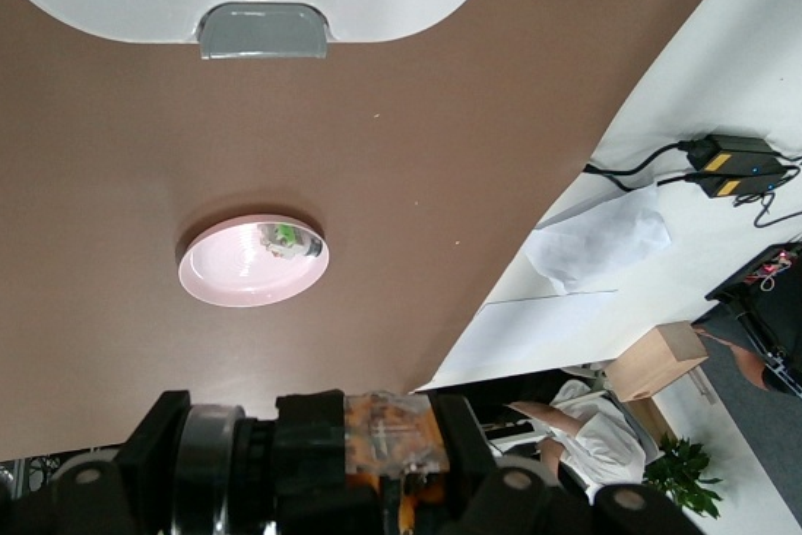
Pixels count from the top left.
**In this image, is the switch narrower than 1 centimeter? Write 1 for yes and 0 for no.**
0

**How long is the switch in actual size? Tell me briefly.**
My estimate is 6.1 centimeters.

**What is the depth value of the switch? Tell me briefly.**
27.9 centimeters from the camera.

